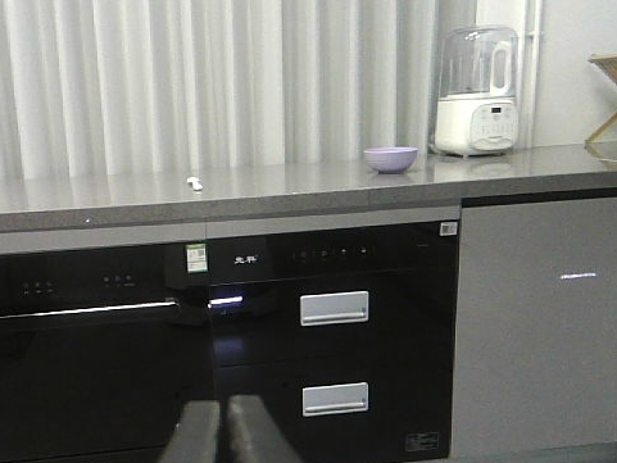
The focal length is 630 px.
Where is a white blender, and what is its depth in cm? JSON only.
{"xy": [477, 114], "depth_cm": 178.7}
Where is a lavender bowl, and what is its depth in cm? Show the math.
Location: (382, 159)
Opposite edges: (364, 159), (414, 159)
Apparent size = 414 - 364 = 50 px
Physical size ≈ 12.9 cm
Depth = focal length * physical size / apparent size = 630 * 12.9 / 50 = 162.5 cm
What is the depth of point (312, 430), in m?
1.560
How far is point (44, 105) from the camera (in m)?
1.954
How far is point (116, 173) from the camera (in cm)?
201.8
